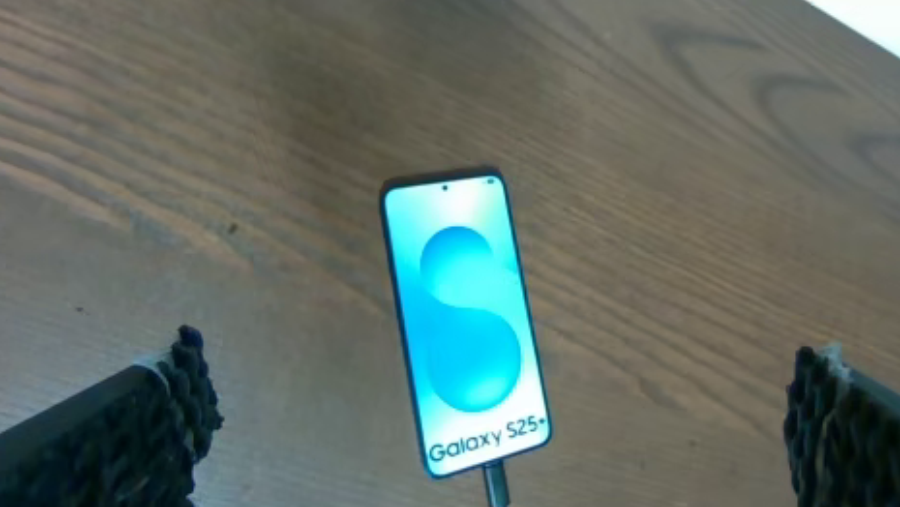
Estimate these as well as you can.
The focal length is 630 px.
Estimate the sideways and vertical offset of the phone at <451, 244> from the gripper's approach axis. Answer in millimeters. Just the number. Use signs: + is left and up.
(31, -122)

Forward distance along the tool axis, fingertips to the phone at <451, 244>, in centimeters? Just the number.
23

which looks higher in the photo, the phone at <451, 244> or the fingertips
the phone at <451, 244>

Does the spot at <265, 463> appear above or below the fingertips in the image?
below

